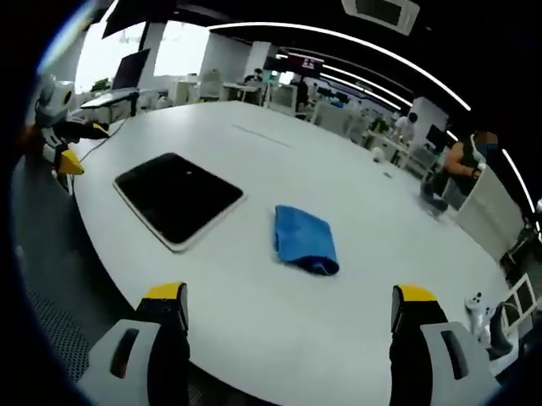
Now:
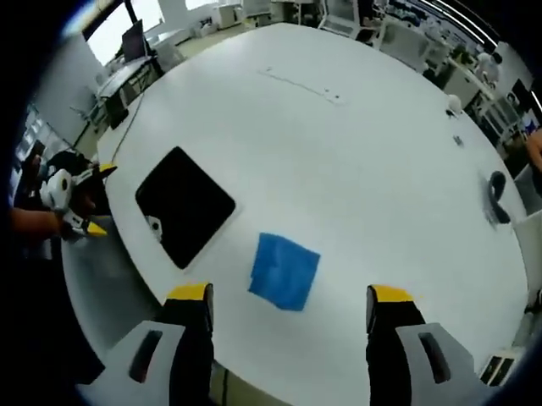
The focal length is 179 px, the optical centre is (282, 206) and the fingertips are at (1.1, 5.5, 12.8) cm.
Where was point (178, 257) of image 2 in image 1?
[173, 234]
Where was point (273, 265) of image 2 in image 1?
[295, 227]
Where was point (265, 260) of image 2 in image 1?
[287, 225]
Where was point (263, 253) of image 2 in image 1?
[283, 219]
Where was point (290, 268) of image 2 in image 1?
[311, 231]
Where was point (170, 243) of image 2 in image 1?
[164, 222]
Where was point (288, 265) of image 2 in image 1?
[308, 229]
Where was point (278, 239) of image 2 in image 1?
[293, 210]
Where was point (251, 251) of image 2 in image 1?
[266, 223]
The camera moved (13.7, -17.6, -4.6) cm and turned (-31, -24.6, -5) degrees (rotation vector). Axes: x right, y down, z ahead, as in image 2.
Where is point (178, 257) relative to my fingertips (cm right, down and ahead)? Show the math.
Same point in image 1: (173, 234)
Lens distortion: significant, but it mostly cancels in the depth
With the camera's turn undone = (173, 234) rotated by (31, 24.6, 5) degrees = (260, 129)
Shift in y = 129 − 257 = -128 px
Pixels from centre = 129 − 206 = -77 px
Depth = (focal length × move down − pixels from centre × move ahead) / shift = (179 × (-17.6) − (-77) × (-4.6)) / (-128) = (-3150.4 − 354.2) / (-128) = -3504.6 / (-128) = 27.4 cm
Right of the camera ≈ -18.8 cm
Down from the camera ≈ 9.2 cm
Offset = (right, down, depth) − fingertips = (-18.8, 9.2, 27.4) − (1.1, 5.5, 12.8) = (-19.9, 3.7, 14.6) cm
Between the fingers? no
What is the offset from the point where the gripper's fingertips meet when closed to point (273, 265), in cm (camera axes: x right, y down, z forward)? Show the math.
Same point in image 1: (295, 227)
Lens distortion: small
With the camera's turn undone = (295, 227) rotated by (31, 24.6, 5) degrees = (391, 125)
Shift in y = 125 − 265 = -140 px
Pixels from centre = 125 − 206 = -81 px
Depth = (focal length × move down − pixels from centre × move ahead) / shift = (179 × (-17.6) − (-81) × (-4.6)) / (-140) = (-3150.4 − 372.6) / (-140) = -3523 / (-140) = 25.2 cm
Right of the camera ≈ -1.3 cm
Down from the camera ≈ 8.5 cm
Offset = (right, down, depth) − fingertips = (-1.3, 8.5, 25.2) − (1.1, 5.5, 12.8) = (-2.4, 3.0, 12.4) cm
Between the fingers? no
